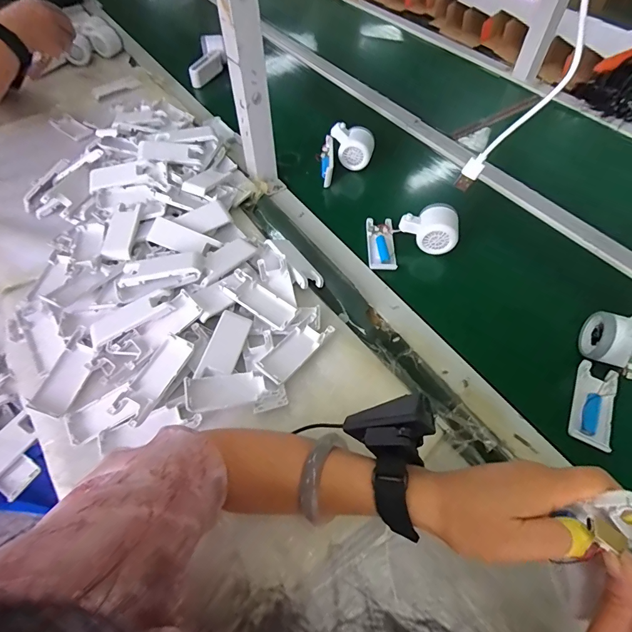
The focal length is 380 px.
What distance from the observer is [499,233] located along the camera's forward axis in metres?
0.566

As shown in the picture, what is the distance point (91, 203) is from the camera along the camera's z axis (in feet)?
1.933

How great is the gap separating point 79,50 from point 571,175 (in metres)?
1.153

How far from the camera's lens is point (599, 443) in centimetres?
40.3

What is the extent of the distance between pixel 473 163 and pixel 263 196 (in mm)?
397

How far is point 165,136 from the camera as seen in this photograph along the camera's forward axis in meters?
0.643

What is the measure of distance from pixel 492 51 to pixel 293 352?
38.98 inches

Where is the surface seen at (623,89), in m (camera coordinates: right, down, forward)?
(0.657, -0.483, 0.811)

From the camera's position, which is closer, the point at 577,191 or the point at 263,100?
the point at 263,100

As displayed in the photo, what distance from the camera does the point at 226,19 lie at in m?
0.478

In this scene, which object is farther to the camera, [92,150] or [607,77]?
[607,77]

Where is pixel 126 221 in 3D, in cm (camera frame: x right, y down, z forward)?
(-26.8, -13.4, 53.8)

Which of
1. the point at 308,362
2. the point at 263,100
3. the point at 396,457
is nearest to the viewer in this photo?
the point at 396,457

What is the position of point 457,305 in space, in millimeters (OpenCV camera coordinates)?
(221, -16, 594)

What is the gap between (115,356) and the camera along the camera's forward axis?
44.3 centimetres

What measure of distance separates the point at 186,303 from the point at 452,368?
1.095 ft

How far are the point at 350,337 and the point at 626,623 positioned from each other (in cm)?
32.5

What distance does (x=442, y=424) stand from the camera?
0.417m

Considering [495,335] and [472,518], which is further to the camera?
[495,335]

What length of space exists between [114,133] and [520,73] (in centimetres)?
87.1

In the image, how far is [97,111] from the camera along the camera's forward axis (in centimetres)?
80.9

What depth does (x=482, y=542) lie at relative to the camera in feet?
0.788

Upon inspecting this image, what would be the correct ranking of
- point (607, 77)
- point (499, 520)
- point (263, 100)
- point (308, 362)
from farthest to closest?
point (607, 77) → point (263, 100) → point (308, 362) → point (499, 520)
